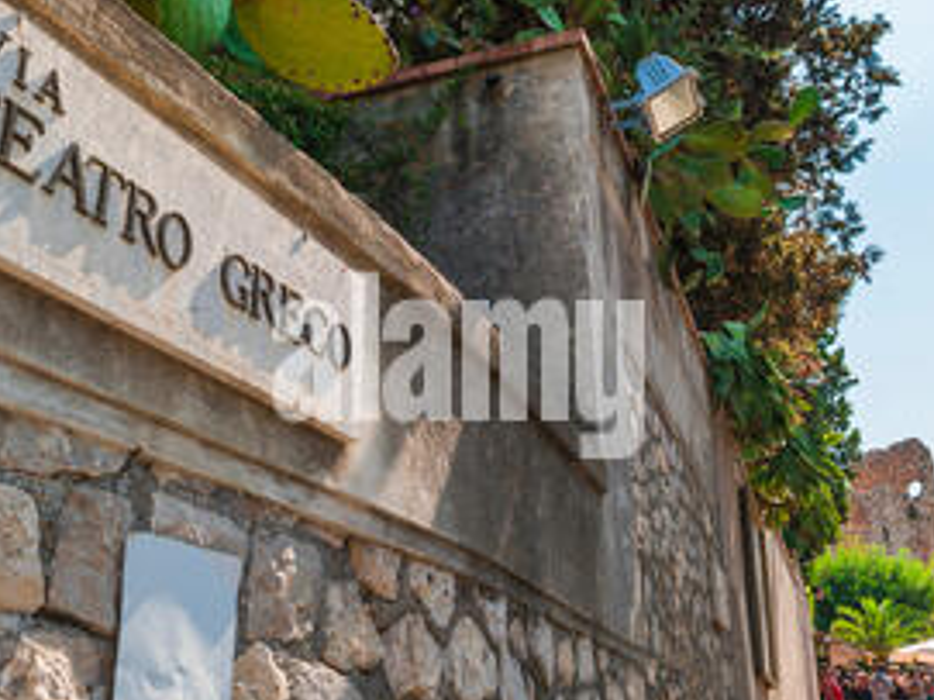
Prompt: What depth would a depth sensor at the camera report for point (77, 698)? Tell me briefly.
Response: Looking through the camera, point (77, 698) is about 158 cm away.

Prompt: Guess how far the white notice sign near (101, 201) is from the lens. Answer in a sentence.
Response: Along the camera's viewing axis, the white notice sign near (101, 201) is 165 cm out.

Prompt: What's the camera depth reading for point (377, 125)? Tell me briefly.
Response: The photo places point (377, 125) at a depth of 381 cm.

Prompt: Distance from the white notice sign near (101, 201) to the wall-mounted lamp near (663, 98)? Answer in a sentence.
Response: Going straight from the wall-mounted lamp near (663, 98) to the white notice sign near (101, 201) covers 280 cm.

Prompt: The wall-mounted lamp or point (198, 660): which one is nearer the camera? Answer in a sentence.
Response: Weighing the wall-mounted lamp against point (198, 660) for camera distance, the nearer is point (198, 660).

